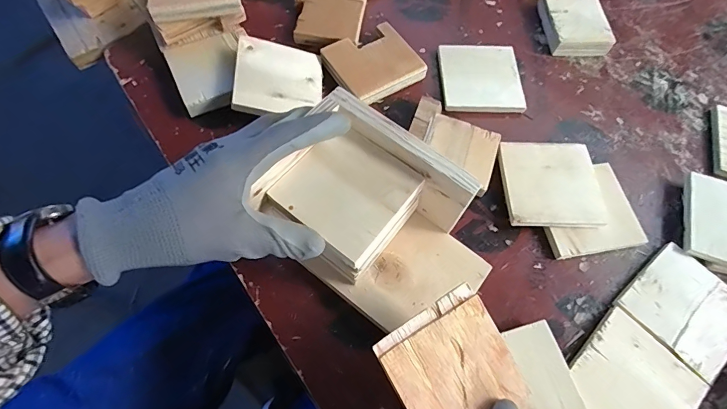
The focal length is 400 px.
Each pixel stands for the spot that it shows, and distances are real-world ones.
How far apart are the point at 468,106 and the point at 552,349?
253 millimetres

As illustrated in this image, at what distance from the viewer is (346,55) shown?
443 mm

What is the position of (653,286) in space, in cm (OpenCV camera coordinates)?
(26.1, 7.3, 35.6)

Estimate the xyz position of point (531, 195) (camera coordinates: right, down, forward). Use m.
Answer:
(0.161, -0.008, 0.381)

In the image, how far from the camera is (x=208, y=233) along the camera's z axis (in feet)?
0.861

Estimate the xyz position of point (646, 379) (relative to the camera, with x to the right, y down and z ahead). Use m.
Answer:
(0.233, 0.144, 0.326)

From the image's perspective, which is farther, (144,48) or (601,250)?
(144,48)

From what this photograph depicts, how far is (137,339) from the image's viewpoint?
1.463ft

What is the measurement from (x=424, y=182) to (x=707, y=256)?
0.276 meters

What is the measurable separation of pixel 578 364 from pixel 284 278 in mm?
258

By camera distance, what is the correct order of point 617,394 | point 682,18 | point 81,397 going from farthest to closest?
point 682,18 → point 81,397 → point 617,394

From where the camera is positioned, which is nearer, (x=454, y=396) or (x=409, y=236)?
(x=454, y=396)

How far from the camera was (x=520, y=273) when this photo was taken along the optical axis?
0.367 meters

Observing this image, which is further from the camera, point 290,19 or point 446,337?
point 290,19

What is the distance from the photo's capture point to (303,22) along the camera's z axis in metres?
0.462

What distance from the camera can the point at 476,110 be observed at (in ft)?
1.428

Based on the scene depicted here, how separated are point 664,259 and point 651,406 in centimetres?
12.9

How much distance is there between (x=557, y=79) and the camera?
46.6 cm

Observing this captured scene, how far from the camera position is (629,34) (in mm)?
497

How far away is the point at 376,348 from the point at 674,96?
46.2 cm

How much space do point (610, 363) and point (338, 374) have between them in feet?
0.740

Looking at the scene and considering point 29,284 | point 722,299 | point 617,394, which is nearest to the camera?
point 29,284

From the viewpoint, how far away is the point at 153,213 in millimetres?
254
